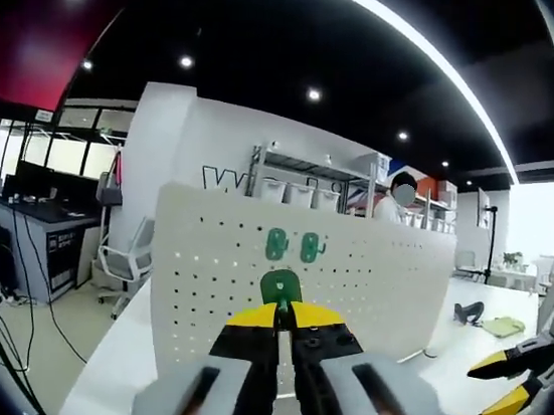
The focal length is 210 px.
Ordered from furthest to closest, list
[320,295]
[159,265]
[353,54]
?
[353,54] > [320,295] > [159,265]

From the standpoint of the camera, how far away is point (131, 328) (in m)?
0.391

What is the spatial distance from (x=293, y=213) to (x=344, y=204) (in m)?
3.036

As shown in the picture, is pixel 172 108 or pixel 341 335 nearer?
pixel 341 335

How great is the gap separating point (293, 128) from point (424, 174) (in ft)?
11.627

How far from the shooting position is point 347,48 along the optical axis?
177.7 centimetres

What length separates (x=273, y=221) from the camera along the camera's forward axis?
29.0cm

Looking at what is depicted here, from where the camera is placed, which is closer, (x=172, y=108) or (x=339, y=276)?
(x=339, y=276)

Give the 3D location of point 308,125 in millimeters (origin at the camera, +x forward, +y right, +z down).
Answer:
(3096, 481, -1275)

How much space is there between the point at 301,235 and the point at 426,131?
3.821 metres

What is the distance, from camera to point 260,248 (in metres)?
0.285

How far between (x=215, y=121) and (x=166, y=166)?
0.939 meters

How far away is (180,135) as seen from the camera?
87.74 inches

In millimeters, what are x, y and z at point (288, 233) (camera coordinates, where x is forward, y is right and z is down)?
(297, 15, 37)

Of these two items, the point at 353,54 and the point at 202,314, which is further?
the point at 353,54

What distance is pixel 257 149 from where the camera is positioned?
8.598 feet

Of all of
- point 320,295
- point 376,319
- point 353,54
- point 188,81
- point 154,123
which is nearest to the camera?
point 320,295

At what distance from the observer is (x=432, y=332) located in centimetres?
43.9

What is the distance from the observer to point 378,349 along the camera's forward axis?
361 mm

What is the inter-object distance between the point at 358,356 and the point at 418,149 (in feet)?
14.617

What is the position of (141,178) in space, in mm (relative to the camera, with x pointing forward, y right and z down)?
(2061, -1555, -326)

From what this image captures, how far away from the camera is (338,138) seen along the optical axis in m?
3.271
